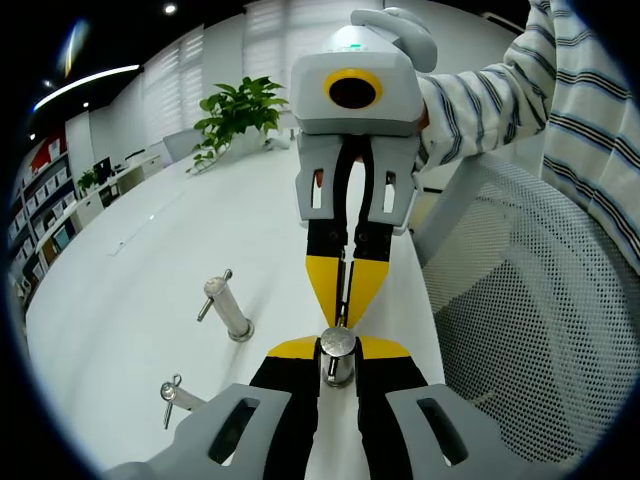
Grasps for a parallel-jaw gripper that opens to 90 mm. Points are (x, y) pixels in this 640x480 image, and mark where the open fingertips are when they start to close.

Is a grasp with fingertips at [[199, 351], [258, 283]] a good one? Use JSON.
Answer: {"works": true}

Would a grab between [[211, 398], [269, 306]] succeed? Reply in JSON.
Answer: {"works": false, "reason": "misses"}

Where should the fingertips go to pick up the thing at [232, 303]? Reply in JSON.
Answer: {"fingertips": [[196, 317], [262, 305]]}

